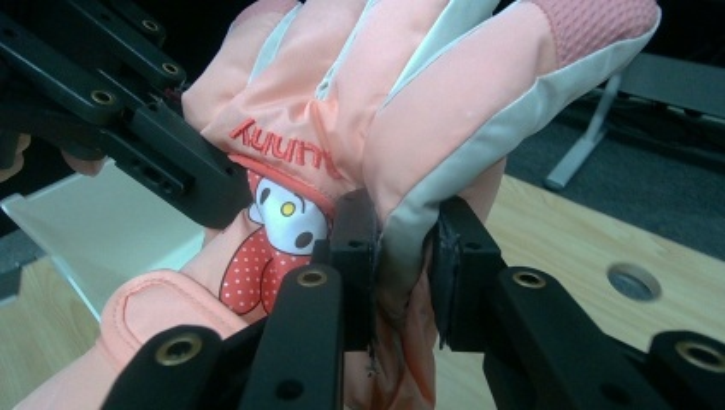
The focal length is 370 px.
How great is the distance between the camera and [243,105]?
0.312 feet

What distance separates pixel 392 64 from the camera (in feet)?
0.288

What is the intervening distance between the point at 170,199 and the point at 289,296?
0.226 ft

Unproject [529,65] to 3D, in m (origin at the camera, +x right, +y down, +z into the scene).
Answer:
(0.034, -0.028, 0.074)

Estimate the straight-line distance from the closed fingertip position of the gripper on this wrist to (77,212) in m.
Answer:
0.351

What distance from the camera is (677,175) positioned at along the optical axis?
4.595 ft

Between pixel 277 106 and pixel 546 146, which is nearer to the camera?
pixel 277 106

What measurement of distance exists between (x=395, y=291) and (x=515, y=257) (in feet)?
1.203

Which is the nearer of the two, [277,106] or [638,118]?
[277,106]

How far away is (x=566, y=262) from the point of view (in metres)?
0.411

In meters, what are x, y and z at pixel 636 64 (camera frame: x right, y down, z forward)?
(0.978, -0.500, 1.310)

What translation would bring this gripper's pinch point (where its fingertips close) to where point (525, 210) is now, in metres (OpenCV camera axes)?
(0.200, 0.002, 0.360)

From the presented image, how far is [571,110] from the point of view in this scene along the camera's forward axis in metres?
1.804

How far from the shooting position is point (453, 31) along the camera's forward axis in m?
0.086

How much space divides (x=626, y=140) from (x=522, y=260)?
153.6cm

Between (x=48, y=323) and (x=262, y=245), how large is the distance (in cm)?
43.0

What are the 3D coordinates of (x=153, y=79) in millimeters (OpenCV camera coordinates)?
(-70, -42, 124)

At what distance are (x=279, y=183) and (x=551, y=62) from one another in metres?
0.066

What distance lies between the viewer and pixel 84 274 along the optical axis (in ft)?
1.195

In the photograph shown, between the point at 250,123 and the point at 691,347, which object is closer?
the point at 691,347

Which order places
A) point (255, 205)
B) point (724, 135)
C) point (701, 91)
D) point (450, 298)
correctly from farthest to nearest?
point (724, 135) → point (701, 91) → point (255, 205) → point (450, 298)

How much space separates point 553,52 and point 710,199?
67.41 inches

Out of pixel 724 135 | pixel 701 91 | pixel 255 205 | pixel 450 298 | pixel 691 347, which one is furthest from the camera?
pixel 724 135

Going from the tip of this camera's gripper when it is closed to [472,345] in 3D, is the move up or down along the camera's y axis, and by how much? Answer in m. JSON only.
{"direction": "down", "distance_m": 0.023}

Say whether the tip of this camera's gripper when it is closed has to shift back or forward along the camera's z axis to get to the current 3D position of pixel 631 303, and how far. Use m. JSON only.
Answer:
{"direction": "forward", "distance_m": 0.259}

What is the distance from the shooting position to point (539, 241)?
0.434 metres

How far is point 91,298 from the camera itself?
308mm
